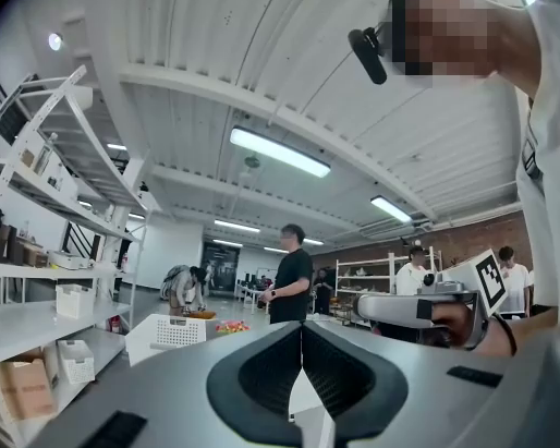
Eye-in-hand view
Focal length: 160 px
From where this photo was taken, how far away is the basket at column 171, row 333 (metres)? No need to be exact. Digits only.
0.7
Which is closer to where the photo was taken from, the point at column 239, row 147 or the point at column 228, row 238?
point at column 239, row 147
